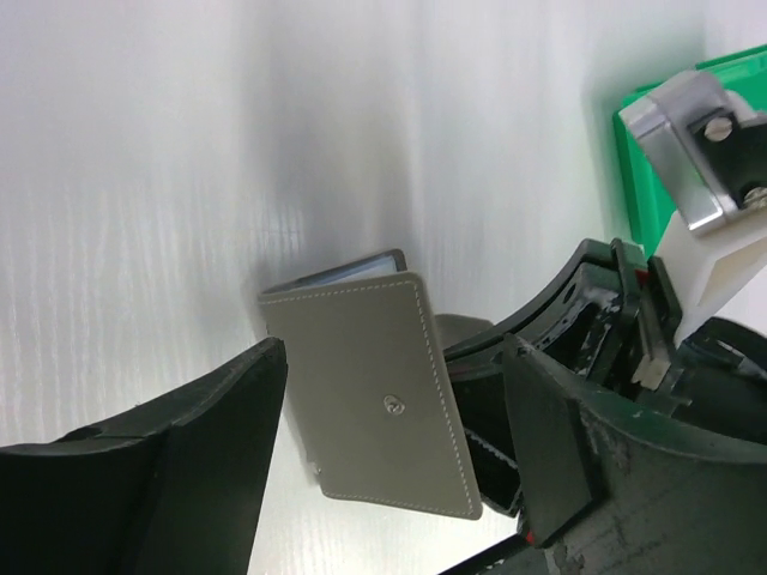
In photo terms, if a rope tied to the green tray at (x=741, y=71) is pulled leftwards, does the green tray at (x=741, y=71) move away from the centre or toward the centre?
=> toward the centre
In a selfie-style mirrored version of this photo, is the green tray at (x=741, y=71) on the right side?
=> no
